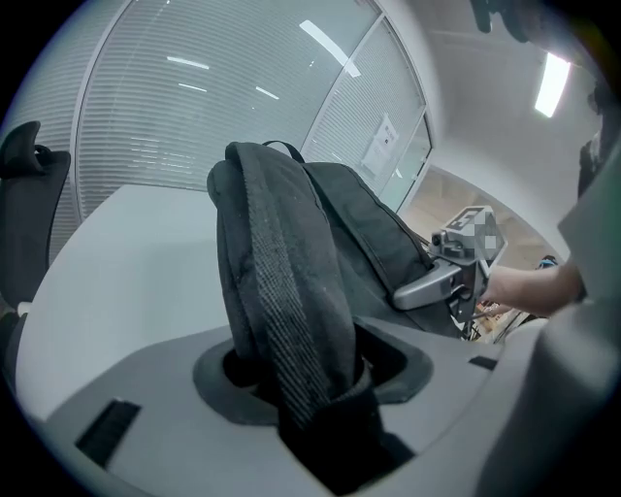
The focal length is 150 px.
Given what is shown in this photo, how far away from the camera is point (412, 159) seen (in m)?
1.533

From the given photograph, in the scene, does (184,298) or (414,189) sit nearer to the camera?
(184,298)

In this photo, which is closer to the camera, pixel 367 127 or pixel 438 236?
pixel 438 236

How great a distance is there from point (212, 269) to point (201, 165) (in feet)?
1.726

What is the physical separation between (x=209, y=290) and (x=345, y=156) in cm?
110.0

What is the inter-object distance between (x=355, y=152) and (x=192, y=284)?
120.1cm

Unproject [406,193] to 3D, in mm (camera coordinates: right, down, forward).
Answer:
(1459, -850, 1963)

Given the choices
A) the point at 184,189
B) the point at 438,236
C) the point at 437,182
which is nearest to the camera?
the point at 438,236

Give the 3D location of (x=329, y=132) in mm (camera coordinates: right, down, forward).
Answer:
(106, -701, 745)

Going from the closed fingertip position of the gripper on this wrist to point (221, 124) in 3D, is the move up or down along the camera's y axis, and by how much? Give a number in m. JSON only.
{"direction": "up", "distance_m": 0.569}

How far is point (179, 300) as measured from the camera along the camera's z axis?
19.0 cm

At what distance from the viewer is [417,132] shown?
126.5 cm

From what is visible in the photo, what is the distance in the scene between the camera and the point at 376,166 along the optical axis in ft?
3.836

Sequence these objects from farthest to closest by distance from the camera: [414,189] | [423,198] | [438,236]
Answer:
1. [423,198]
2. [414,189]
3. [438,236]

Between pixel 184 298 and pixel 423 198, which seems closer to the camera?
pixel 184 298

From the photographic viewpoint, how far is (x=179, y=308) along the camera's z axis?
180 mm

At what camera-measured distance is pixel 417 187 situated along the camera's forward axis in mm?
1925

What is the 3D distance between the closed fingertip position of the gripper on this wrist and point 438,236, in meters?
0.215

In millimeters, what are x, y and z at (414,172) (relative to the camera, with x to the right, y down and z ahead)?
(1531, -1135, 1770)

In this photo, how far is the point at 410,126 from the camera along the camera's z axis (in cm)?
108.4

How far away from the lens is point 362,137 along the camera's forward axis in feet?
2.920

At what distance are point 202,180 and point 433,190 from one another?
5692 mm

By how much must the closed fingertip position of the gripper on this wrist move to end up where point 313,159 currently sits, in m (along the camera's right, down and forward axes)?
(0.005, -0.595, 0.702)

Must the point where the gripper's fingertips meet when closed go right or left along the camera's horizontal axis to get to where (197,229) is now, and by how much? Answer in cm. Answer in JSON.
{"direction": "left", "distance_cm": 33.1}

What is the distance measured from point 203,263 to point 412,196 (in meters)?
2.655

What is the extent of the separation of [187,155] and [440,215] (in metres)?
6.300

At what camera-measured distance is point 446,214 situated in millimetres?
3830
